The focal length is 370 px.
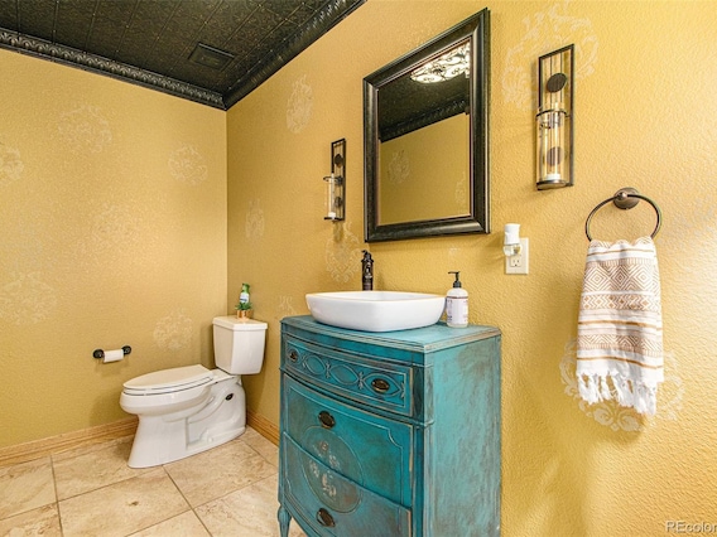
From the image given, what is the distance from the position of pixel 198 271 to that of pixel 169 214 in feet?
1.53

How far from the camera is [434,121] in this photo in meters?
1.50

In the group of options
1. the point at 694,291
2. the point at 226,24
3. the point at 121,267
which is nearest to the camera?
the point at 694,291

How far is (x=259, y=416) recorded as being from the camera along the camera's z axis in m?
2.53

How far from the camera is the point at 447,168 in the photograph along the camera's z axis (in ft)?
4.79

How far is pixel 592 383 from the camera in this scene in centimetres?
103

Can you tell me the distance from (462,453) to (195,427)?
1852 millimetres

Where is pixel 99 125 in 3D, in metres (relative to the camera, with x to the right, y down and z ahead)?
(-1.71, -0.94, 2.39)

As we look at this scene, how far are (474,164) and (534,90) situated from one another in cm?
28

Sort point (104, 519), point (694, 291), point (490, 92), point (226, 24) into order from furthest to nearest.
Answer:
point (226, 24) > point (104, 519) > point (490, 92) > point (694, 291)

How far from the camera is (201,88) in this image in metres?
2.79

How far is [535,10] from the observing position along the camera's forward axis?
122cm

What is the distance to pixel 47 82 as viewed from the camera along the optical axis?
222 centimetres

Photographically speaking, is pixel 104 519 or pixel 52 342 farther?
pixel 52 342

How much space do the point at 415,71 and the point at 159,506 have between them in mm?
2296

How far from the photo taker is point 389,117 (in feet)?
5.47

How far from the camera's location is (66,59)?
227 centimetres

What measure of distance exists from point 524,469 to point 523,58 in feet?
4.42

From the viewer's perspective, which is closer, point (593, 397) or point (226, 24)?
point (593, 397)

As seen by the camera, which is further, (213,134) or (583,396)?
(213,134)

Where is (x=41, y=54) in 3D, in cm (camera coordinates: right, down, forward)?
(-193, -130, 220)

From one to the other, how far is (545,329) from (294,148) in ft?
5.54

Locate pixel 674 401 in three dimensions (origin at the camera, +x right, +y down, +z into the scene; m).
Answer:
(0.80, 0.34, 0.99)
